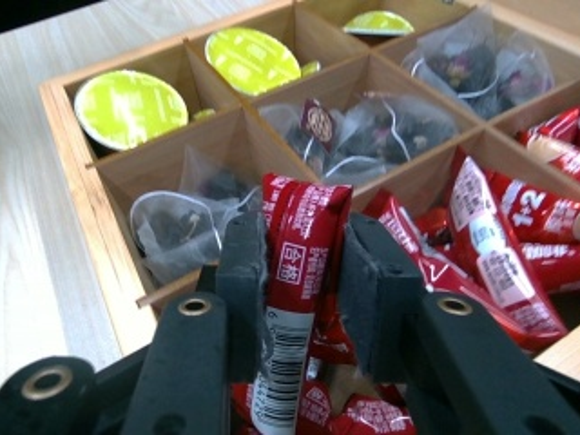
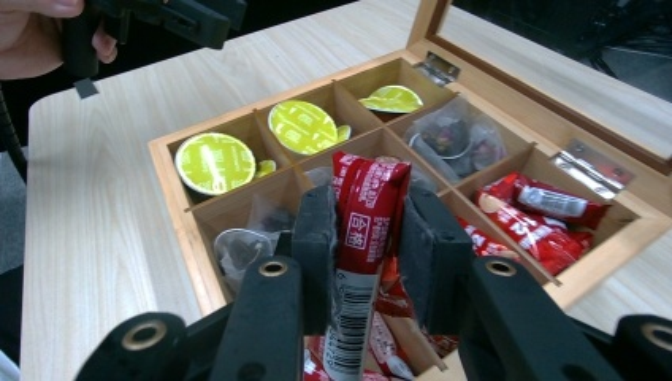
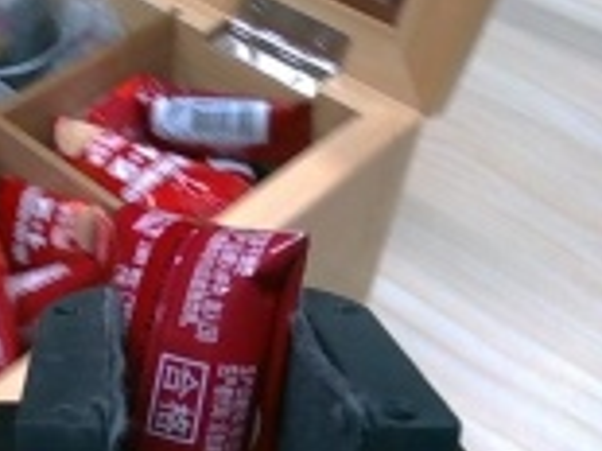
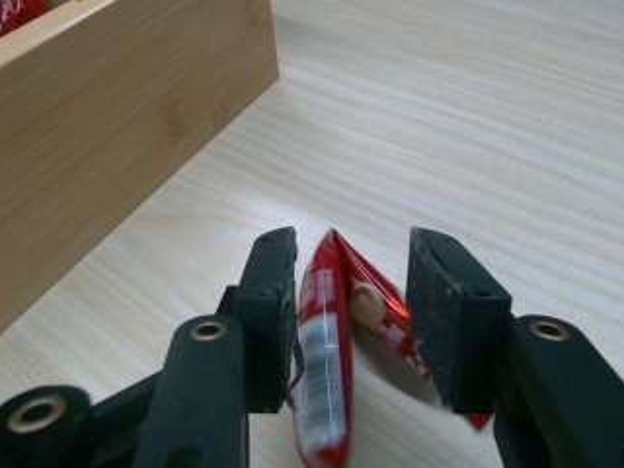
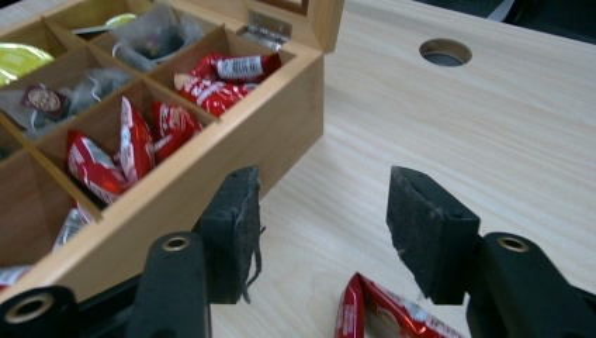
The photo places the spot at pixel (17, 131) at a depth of sixteen centimetres.
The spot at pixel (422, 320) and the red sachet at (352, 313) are three centimetres apart.
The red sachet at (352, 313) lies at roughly fifteen centimetres from the camera.
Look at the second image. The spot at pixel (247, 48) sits forty-nine centimetres from the camera.
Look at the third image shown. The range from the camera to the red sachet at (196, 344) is eight centimetres.
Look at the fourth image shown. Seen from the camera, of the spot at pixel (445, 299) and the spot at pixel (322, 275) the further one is the spot at pixel (322, 275).
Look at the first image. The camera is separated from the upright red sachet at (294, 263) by nine centimetres.
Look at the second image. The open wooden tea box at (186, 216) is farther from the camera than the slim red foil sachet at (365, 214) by eleven centimetres.
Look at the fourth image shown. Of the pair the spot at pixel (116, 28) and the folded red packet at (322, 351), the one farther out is the spot at pixel (116, 28).
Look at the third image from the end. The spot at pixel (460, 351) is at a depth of twenty-eight centimetres.
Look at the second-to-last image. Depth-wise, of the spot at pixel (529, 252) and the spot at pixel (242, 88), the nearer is the spot at pixel (529, 252).
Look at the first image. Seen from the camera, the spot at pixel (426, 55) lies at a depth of nineteen centimetres.
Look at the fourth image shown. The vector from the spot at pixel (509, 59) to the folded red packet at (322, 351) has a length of twenty-one centimetres.
